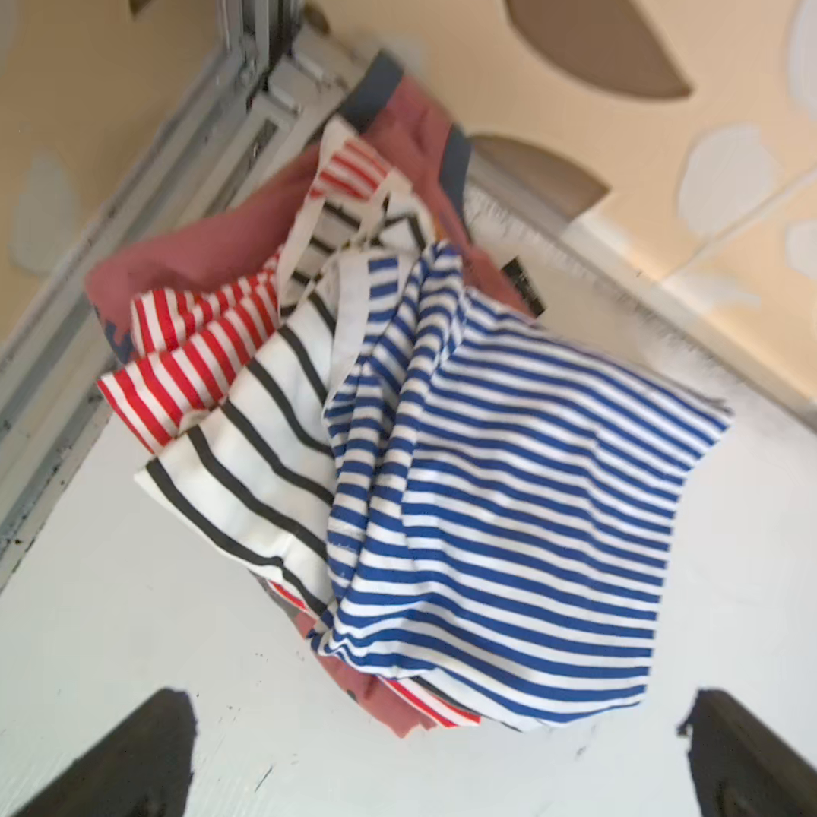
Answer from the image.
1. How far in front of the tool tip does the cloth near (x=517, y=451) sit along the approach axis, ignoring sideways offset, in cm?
15.2 cm
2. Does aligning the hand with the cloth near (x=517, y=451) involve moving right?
yep
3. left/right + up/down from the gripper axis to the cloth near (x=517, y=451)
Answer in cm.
3.6 cm right, then 3.3 cm down
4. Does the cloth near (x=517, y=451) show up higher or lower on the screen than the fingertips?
higher
